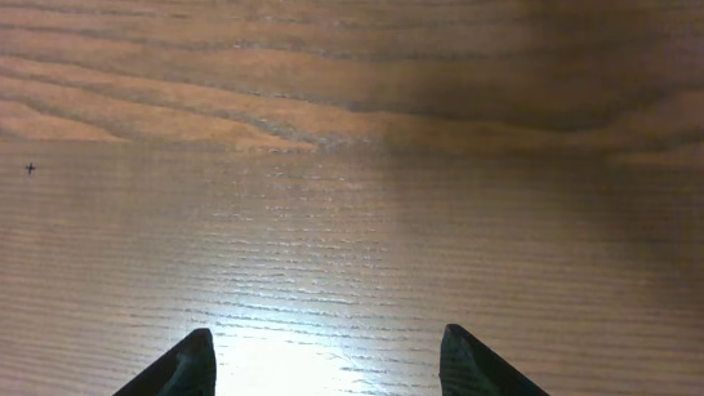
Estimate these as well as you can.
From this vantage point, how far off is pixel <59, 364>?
Approximately 21.5 cm

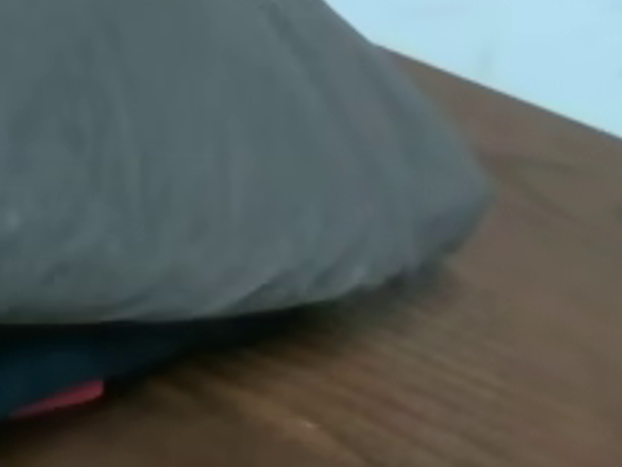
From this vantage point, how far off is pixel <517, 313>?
Approximately 40.8 cm

